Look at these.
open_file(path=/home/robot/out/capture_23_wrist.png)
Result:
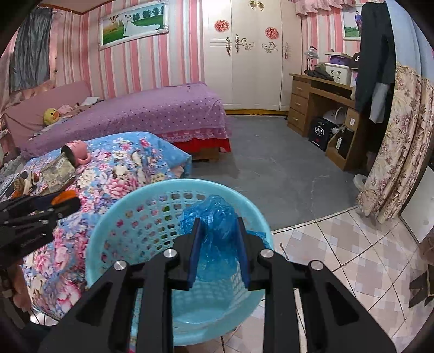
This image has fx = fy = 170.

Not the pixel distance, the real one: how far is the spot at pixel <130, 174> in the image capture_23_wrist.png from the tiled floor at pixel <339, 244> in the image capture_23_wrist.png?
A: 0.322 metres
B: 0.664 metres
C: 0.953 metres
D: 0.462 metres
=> C
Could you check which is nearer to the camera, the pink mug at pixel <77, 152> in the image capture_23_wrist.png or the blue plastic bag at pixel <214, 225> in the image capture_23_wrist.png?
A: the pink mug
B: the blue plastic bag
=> B
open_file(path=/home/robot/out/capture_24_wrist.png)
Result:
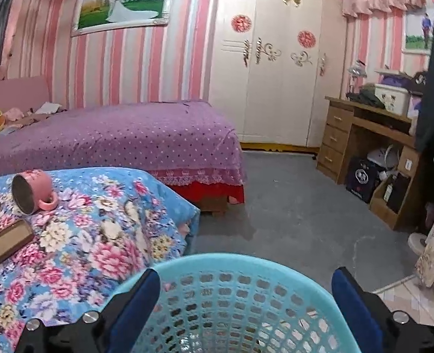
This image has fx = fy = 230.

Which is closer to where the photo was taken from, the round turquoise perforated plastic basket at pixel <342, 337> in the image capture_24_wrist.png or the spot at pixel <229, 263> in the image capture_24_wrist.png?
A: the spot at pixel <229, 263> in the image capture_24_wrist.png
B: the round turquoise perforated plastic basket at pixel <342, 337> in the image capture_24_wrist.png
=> B
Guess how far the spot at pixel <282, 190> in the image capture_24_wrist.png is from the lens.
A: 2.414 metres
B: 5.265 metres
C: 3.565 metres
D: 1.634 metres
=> D
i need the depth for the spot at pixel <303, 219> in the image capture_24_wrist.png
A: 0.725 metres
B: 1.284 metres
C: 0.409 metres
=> B
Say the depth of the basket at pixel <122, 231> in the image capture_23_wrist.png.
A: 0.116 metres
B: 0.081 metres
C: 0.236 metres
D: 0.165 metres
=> C
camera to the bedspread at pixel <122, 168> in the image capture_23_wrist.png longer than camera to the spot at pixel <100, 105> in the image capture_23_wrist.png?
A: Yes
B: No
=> B
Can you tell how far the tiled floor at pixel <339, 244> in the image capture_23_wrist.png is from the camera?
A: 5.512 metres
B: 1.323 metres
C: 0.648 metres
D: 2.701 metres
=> C
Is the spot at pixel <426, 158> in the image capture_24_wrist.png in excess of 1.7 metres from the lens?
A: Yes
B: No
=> B
